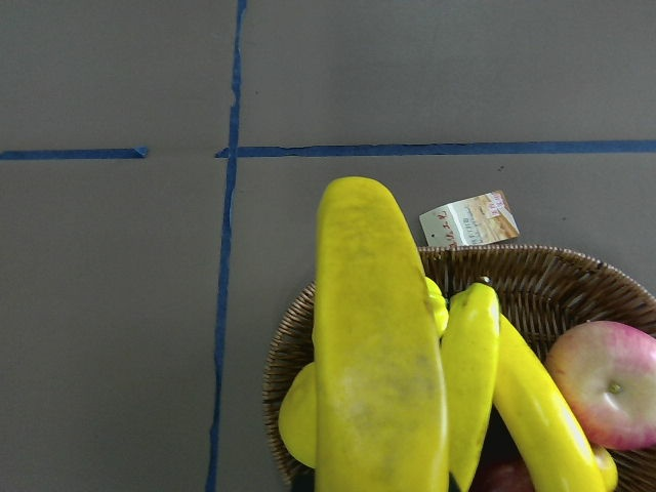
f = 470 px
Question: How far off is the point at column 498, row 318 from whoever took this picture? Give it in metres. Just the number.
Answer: 0.296

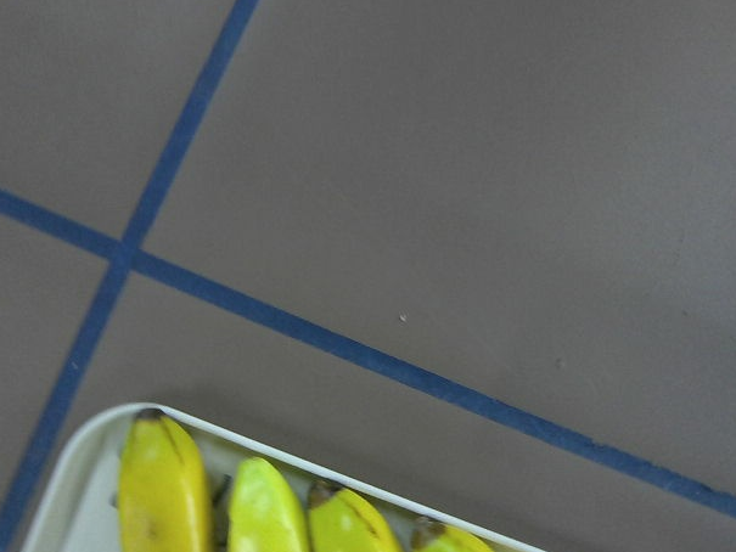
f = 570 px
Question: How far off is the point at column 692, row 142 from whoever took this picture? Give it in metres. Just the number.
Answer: 0.295

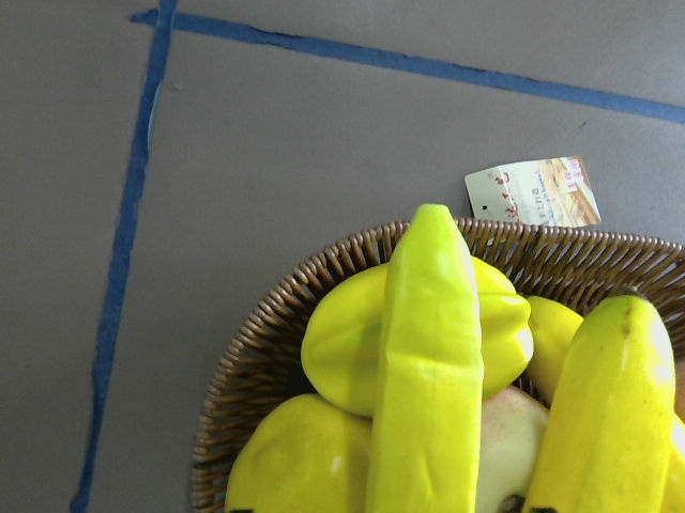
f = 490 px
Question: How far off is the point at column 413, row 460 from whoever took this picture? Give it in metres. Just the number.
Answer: 0.159

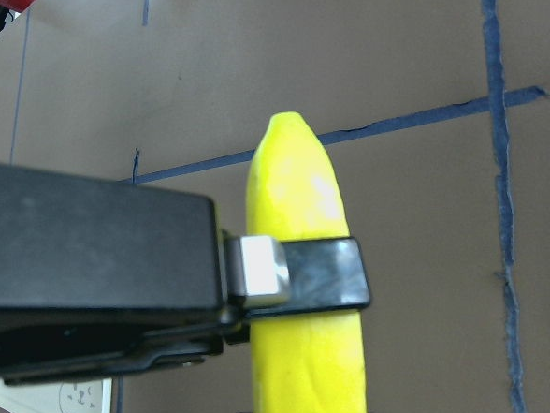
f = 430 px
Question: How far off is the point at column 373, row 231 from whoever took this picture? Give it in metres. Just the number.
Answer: 0.319

